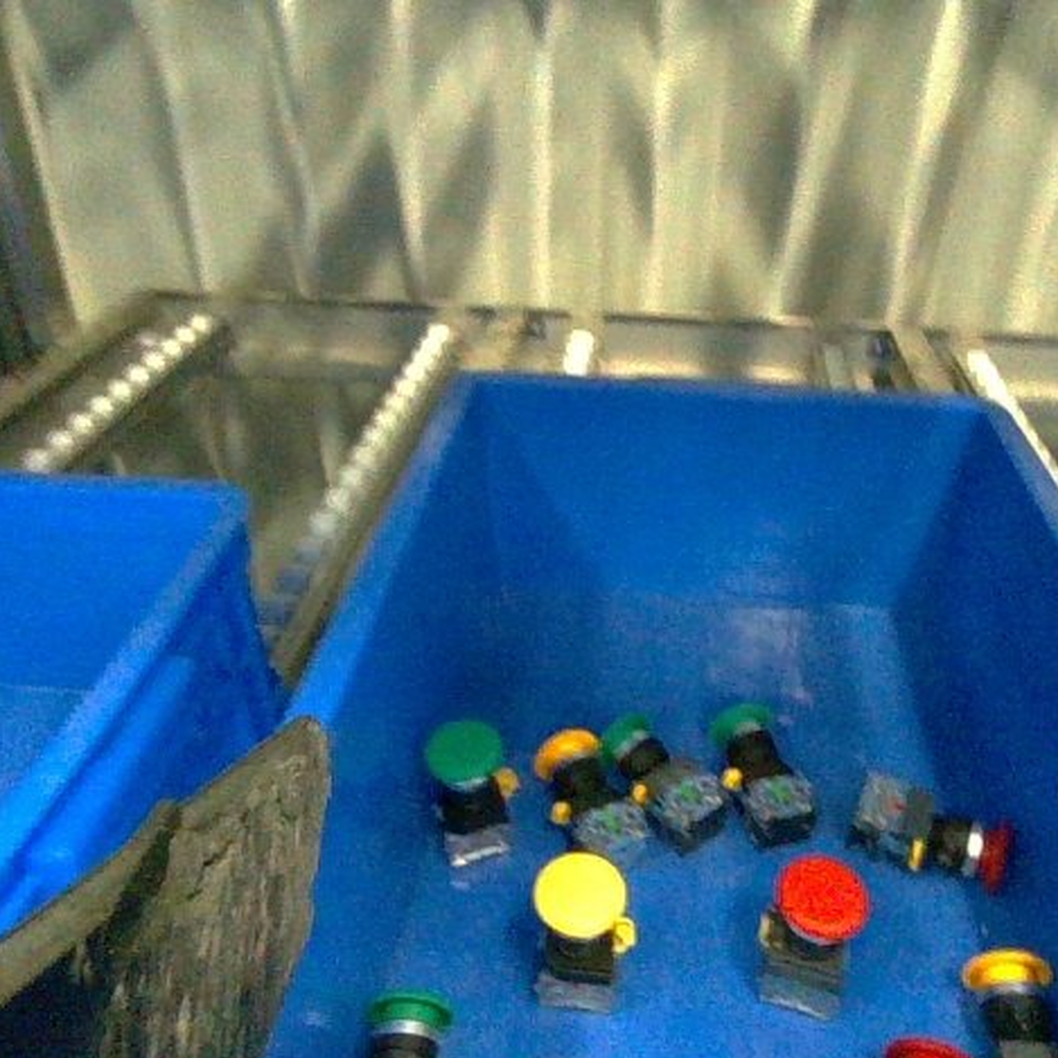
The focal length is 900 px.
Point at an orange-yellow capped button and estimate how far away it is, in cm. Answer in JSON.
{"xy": [567, 752], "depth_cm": 51.8}
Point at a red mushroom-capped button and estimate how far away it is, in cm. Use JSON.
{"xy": [817, 901], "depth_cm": 40.3}
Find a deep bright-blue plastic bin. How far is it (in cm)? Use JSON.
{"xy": [418, 567], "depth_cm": 46.5}
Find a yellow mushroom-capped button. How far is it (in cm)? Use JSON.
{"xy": [580, 896], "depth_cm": 40.3}
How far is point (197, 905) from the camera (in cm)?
7.5
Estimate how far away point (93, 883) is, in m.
0.073
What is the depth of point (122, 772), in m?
0.326
